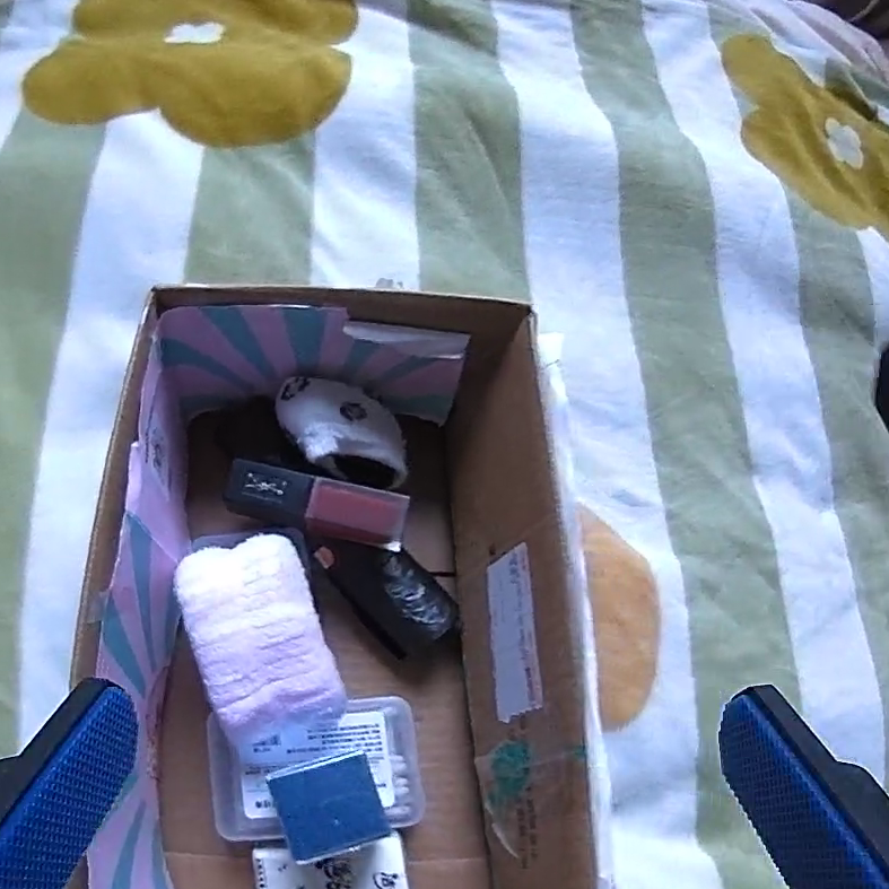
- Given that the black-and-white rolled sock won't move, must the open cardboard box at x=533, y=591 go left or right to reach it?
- left
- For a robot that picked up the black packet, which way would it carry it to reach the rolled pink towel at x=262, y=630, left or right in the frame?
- left
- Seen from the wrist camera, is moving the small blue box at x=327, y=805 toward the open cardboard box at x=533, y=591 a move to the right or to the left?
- right
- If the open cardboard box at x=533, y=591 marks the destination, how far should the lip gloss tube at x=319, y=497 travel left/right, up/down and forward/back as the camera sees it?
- right by 88 mm, then down by 37 mm, then back by 45 mm
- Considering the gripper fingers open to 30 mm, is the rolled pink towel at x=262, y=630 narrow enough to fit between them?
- no
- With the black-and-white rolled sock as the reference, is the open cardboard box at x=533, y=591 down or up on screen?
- down
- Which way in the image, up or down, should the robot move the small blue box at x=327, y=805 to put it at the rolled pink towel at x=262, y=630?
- up
